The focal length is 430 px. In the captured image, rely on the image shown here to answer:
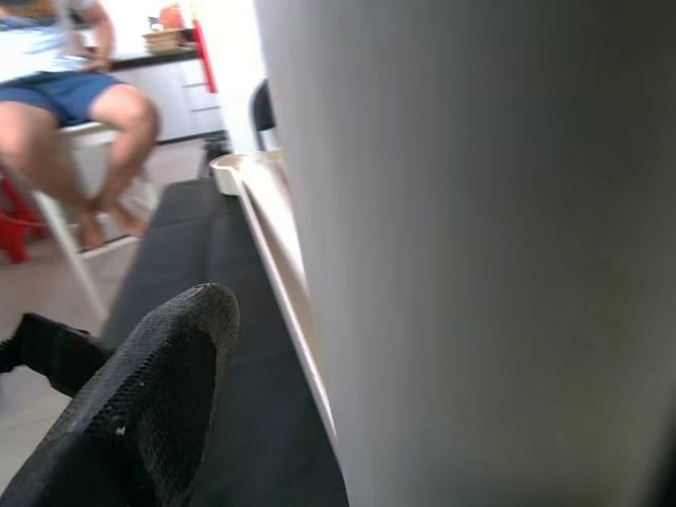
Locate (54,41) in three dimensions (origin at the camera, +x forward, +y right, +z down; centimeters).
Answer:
(109.1, -73.2, -53.0)

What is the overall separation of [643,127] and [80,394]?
116mm

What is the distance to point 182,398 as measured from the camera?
69mm

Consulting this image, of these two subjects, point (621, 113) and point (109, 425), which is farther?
point (621, 113)

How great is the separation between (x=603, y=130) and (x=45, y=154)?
118.7cm

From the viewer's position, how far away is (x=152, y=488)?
63 millimetres

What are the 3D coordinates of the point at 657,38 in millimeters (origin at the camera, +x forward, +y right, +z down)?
(82, 60, -40)

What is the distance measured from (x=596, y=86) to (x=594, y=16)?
13mm

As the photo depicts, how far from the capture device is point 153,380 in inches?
2.54

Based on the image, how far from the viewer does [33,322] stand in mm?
279

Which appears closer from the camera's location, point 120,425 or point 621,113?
point 120,425

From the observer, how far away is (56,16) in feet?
3.564

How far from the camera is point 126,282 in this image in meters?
0.383

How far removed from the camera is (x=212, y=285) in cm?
9.4

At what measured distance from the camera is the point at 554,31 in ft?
0.288

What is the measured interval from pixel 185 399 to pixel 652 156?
0.340ft

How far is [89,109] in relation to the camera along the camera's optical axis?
3.454 feet

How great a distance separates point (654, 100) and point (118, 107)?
3.925 ft

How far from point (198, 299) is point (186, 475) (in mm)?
32

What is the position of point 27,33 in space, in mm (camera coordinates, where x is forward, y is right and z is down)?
(1067, -780, -539)
